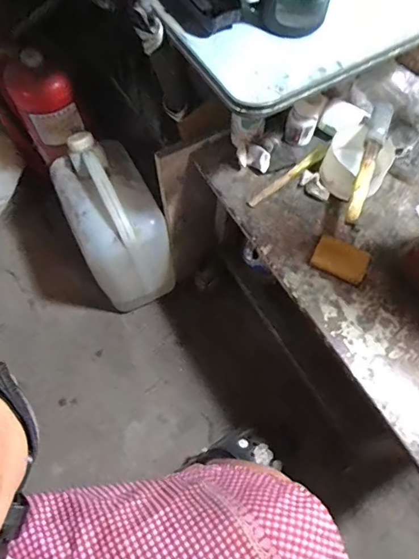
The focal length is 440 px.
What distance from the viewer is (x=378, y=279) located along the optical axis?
23.31 inches

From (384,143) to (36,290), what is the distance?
779 millimetres

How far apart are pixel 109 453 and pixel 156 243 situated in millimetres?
410

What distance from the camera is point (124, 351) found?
36.88 inches

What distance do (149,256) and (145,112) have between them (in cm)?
28.7

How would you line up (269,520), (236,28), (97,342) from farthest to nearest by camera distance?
(97,342), (236,28), (269,520)

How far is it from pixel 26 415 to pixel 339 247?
48.2 cm

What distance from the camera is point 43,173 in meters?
0.993

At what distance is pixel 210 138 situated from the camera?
665 millimetres

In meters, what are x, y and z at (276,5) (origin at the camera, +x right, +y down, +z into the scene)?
(0.072, -0.294, 0.473)

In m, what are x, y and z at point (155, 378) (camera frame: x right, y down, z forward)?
(-0.111, 0.205, 0.911)

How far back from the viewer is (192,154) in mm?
682

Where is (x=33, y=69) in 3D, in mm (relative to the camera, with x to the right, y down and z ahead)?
(-302, -360, 754)

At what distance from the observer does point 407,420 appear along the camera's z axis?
51.5cm

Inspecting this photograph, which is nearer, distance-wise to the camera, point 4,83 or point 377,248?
point 377,248

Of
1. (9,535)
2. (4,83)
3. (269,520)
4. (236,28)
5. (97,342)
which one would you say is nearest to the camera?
(9,535)

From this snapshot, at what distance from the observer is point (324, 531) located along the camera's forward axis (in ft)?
1.323

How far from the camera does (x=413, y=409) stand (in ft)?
1.700

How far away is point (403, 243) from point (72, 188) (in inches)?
21.43

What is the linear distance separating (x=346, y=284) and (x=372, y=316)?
0.052 m

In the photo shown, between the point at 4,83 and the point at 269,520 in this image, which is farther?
the point at 4,83

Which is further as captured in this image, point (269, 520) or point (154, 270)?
point (154, 270)

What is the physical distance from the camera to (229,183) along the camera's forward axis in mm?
648
